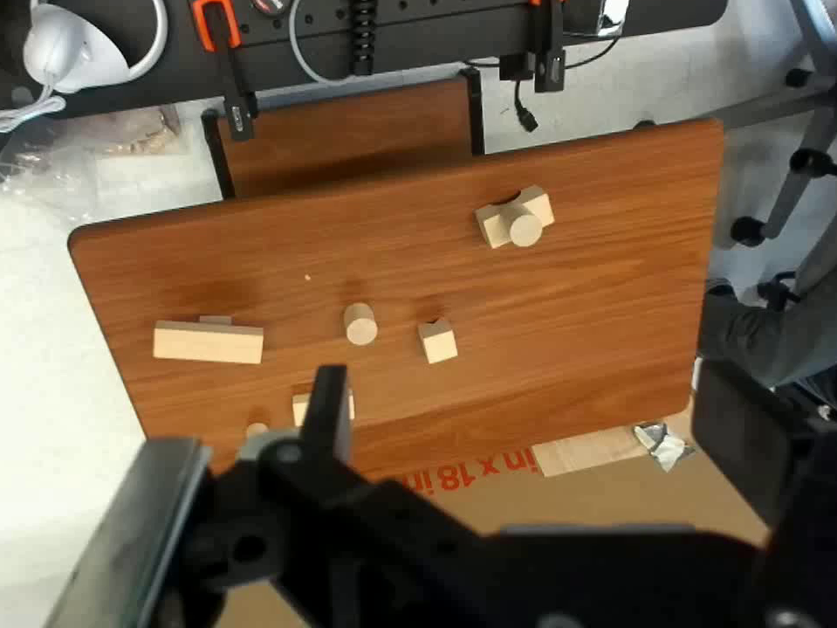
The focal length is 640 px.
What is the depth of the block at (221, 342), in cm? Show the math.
Real span ≈ 9.1 cm
Edge pixels: (153, 338), (262, 345)
Span in pixels = sqrt((262 - 153)^2 + (345 - 338)^2) = 109 px
Depth = focal length * real span / span in pixels = 640 * 9.1 / 109 = 53.4 cm
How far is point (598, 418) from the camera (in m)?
0.75
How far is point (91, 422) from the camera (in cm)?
147.9
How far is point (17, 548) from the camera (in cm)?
162.2
